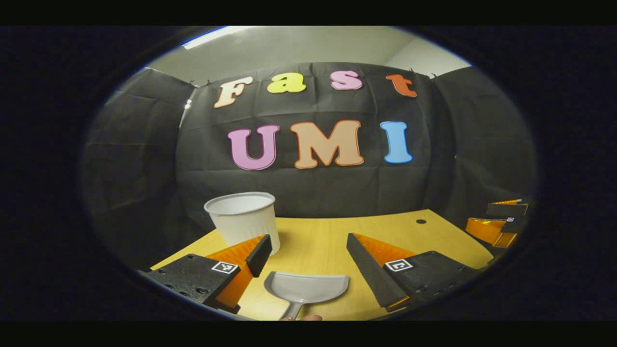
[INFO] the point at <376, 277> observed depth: 2.5 inches
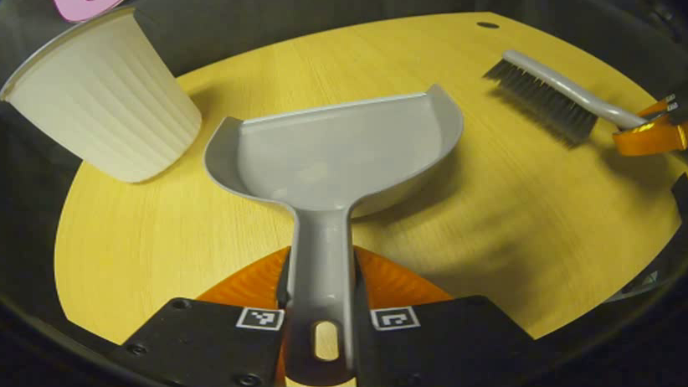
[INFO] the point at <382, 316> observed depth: 3.0 inches
